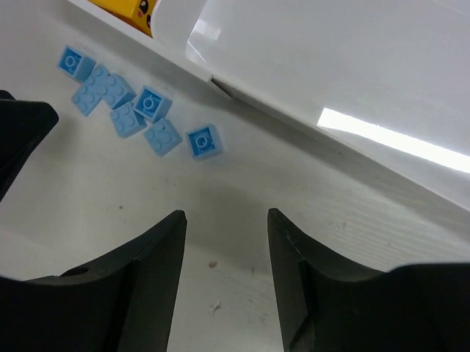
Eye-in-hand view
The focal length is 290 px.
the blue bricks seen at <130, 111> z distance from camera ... 6.8 inches
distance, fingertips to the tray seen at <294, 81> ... 3.2 inches
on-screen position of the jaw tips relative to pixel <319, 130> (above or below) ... below
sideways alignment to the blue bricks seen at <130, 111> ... left by 2.3 inches
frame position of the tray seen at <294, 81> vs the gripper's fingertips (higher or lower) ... higher
